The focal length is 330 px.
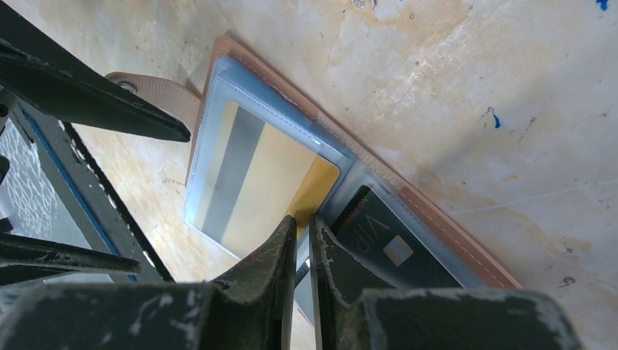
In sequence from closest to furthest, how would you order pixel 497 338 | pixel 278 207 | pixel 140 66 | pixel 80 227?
pixel 497 338 → pixel 278 207 → pixel 140 66 → pixel 80 227

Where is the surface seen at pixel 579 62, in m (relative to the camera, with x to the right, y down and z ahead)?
(0.067, -0.028, 0.079)

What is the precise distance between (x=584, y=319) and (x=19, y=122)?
20.31 inches

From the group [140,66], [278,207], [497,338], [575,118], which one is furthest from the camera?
[140,66]

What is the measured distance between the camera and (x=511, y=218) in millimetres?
101

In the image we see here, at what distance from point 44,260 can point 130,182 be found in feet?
0.549

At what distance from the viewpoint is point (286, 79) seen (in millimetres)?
135

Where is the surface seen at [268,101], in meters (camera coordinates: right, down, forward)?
(-0.016, -0.029, 0.130)

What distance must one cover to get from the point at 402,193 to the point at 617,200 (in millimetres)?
59

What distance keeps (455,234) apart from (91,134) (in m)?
0.296

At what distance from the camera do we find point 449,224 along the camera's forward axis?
0.374 feet

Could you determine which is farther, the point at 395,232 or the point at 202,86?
the point at 202,86

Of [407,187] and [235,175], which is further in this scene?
[235,175]

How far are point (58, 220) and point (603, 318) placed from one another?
20.79 inches

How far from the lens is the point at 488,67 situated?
91 mm

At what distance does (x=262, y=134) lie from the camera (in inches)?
5.31

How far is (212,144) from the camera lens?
14.9 centimetres

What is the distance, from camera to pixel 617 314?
93 millimetres

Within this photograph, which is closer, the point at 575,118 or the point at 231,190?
the point at 575,118

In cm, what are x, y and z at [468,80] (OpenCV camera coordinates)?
(4.7, -2.8, 9.5)

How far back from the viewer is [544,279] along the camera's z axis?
10.1cm

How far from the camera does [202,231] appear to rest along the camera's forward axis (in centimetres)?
18.4

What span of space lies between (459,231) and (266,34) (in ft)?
0.345
